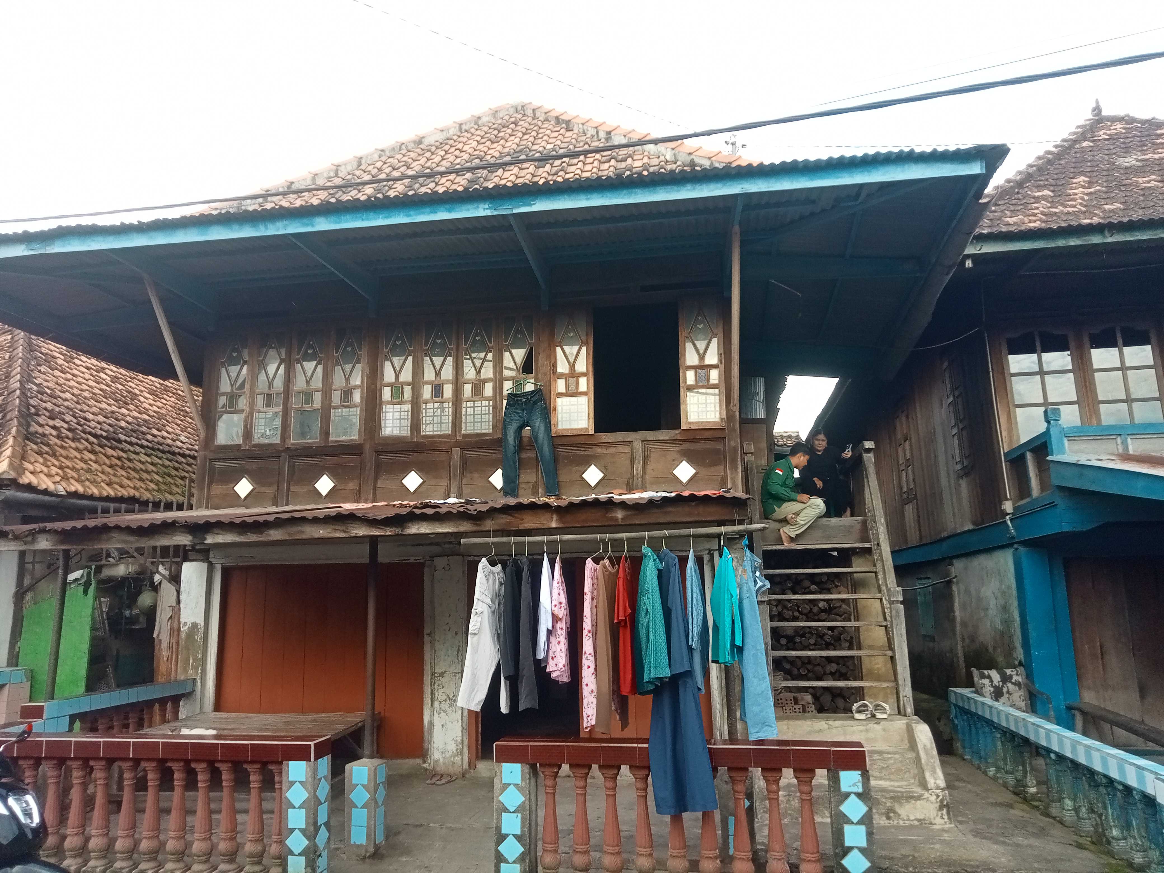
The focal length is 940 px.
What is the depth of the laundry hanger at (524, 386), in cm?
893.7
